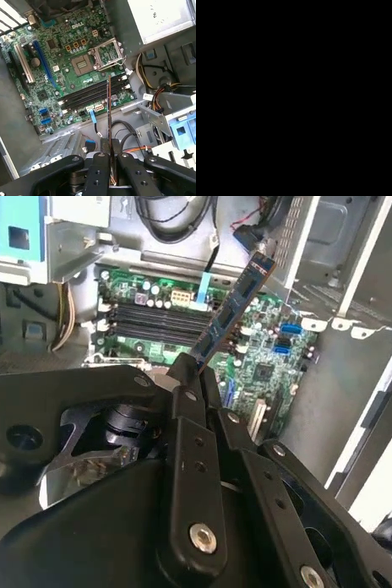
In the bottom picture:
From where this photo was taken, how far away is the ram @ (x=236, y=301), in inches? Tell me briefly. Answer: From the lens, the ram @ (x=236, y=301) is about 6 in away.
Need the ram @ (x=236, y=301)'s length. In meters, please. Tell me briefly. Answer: The maximum extent of the ram @ (x=236, y=301) is roughly 0.05 m.
